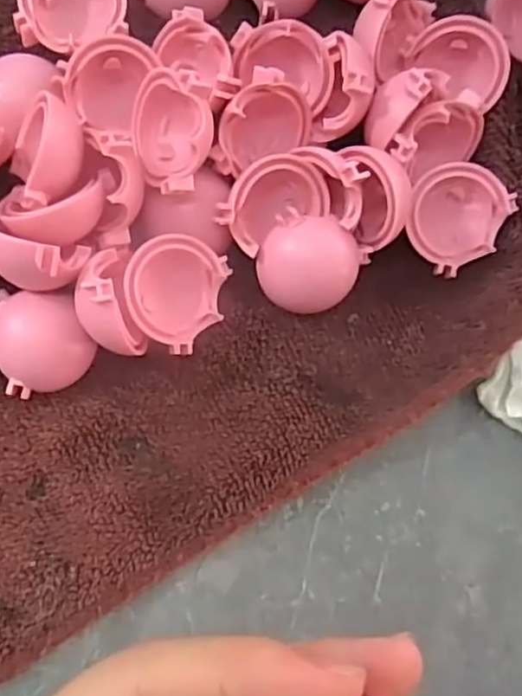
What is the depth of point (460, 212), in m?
0.188
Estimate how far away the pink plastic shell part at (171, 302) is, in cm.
18.4
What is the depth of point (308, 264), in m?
0.180
